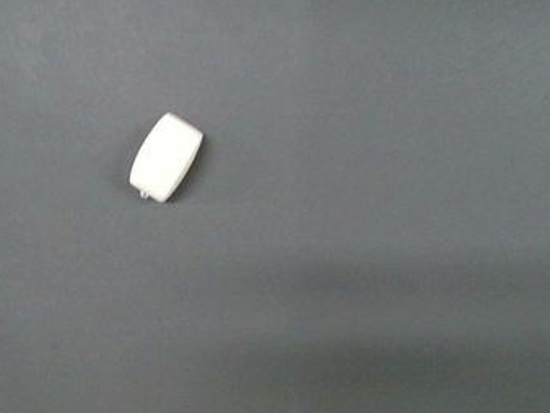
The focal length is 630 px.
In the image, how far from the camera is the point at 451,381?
54.3 centimetres

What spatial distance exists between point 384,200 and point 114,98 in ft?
0.75

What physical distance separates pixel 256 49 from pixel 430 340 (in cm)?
27.7

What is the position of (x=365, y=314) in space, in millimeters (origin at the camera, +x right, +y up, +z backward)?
(74, -90, -529)

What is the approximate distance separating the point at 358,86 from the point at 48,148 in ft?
0.82

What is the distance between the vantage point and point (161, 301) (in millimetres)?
515

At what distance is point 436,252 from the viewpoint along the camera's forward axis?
1.727ft

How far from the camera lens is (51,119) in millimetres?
488

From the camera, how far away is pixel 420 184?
51.8cm

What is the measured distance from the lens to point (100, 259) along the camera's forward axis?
19.92 inches

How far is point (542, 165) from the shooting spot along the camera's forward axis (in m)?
0.52

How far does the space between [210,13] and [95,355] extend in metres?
0.29

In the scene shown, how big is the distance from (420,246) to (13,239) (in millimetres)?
332

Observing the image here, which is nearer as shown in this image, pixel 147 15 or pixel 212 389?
pixel 147 15

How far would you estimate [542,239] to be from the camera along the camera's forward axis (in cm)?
53.2

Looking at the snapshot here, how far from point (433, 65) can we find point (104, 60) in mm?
254

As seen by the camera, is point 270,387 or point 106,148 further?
point 270,387

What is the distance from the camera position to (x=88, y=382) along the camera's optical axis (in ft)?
1.70

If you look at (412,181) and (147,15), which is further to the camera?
(412,181)

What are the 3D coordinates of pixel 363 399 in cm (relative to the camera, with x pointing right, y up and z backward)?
(7.5, -16.5, -53.9)

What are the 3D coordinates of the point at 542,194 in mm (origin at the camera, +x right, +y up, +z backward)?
(211, 9, -527)
